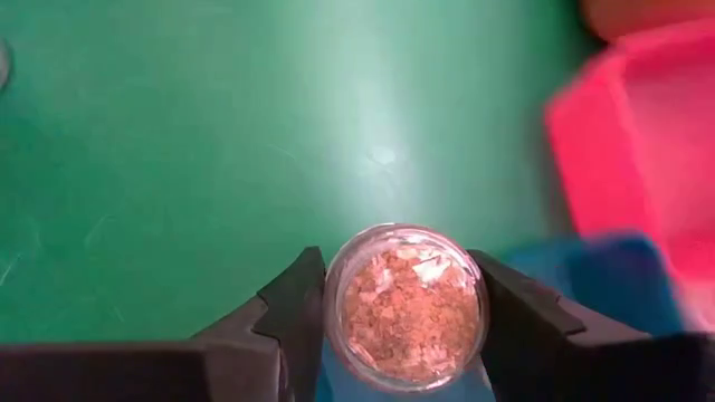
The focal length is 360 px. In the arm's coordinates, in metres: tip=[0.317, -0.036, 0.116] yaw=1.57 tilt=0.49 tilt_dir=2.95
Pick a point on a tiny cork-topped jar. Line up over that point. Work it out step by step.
Tiny cork-topped jar: at (406, 307)
Spot straight below the gripper: (396, 263)
Error right in the picture: about -0.003 m
Error up in the picture: about -0.009 m
Picture right, in the arm's axes = (cos(yaw), sin(yaw)) = (cos(1.57), sin(1.57)) = (0.001, 1.000)
Picture up, in the arm's axes = (-sin(yaw), cos(yaw)) = (-1.000, 0.001)
Move = error right * picture right + error up * picture up = -0.003 * (0.001, 1.000) + (-0.009) * (-1.000, 0.001) = (0.009, -0.003) m
Goal = tip + move = (0.317, -0.036) + (0.009, -0.003) = (0.326, -0.039) m
Length of the move = sqrt(0.009^2 + (-0.003)^2) = 0.009 m
Lined up before moving (within 0.02 m)? 0.009 < 0.02, so yes
